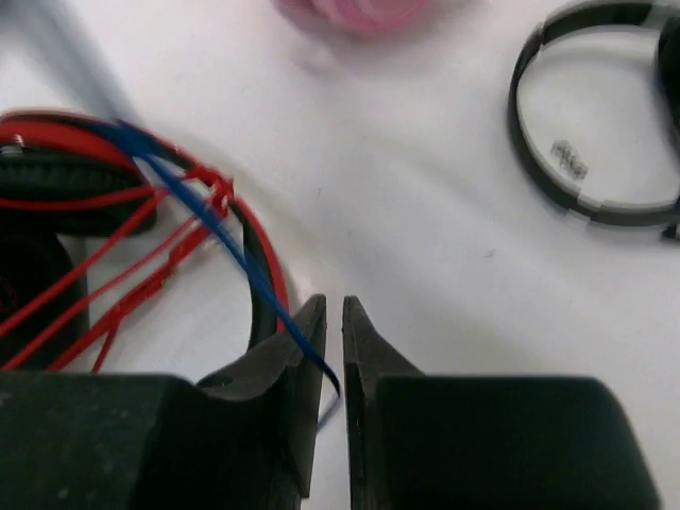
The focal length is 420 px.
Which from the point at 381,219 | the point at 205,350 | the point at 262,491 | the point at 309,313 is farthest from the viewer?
the point at 381,219

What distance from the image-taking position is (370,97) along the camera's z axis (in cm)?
29.1

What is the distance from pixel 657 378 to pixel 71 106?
1.345 ft

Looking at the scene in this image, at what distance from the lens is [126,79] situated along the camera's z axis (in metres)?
0.30

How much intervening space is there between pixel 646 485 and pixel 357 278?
8.62 inches

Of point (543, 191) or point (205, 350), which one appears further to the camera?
point (543, 191)

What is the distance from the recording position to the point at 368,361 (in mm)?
88

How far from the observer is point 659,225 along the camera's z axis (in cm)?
23.0

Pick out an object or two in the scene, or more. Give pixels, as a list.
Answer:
- thin blue cable [228,238]

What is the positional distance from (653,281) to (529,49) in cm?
16.7

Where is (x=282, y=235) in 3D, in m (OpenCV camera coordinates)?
(-0.041, -0.010, 0.258)

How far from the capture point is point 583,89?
0.953 feet

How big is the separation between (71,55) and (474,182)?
0.31 m

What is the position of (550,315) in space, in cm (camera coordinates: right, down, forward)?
(11.6, 3.6, 23.8)

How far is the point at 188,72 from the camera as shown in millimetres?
301

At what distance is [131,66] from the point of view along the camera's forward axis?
0.30 metres

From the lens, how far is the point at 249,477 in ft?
0.21

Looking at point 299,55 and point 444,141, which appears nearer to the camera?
point 444,141
